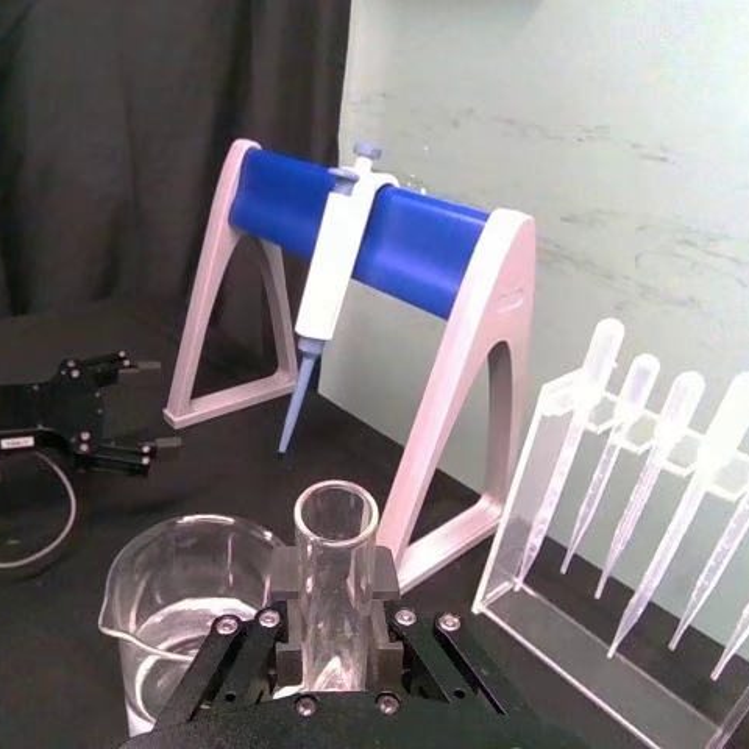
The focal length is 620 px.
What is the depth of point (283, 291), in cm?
63.8
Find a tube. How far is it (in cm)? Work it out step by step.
Position in the image: (336, 514)
Endpoints: (300, 585), (372, 585)
Apparent size = 372 − 300 = 72 px
Actual size ≈ 1.6 cm
Distance from the camera = focal length × actual size ÷ apparent size = 620 × 1.6 ÷ 72 = 13.8 cm
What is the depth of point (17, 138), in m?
0.744
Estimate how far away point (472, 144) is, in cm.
79.6
